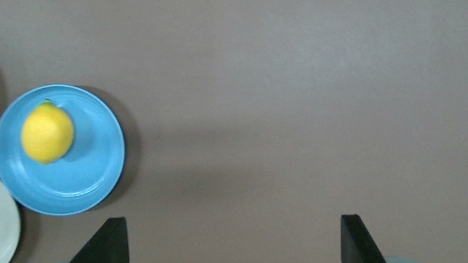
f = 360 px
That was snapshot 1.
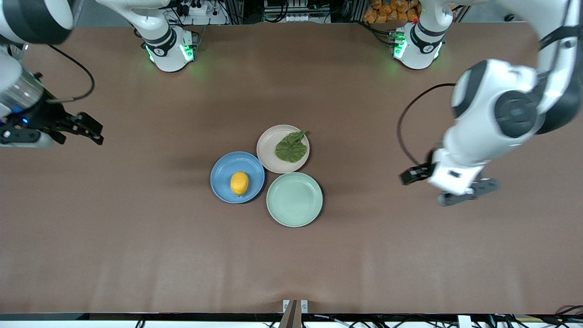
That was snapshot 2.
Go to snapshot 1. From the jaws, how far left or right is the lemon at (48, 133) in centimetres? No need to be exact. Left by 28 centimeters.
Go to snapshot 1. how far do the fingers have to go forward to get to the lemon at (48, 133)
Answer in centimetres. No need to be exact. Around 34 centimeters.
